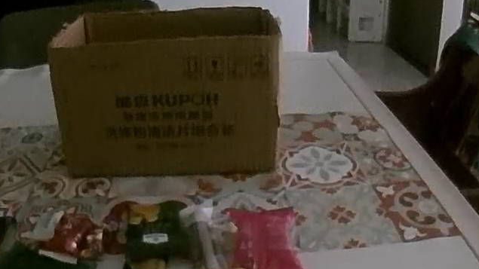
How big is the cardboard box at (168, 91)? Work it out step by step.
Actual size ~ 22.7 cm
Opposite edges: (53, 95), (279, 88)
Size in pixels = sqrt((279 - 53)**2 + (95 - 88)**2) = 226 px
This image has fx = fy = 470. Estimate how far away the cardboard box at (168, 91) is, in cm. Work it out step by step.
Depth = focal length * actual size / size in pixels = 470 * 22.7 / 226 = 47.2 cm
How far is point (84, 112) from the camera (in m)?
0.453
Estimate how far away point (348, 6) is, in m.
3.586
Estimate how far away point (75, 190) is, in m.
0.470
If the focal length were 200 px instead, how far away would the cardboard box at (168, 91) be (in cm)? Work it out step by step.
Depth = focal length * actual size / size in pixels = 200 * 22.7 / 226 = 20.1 cm
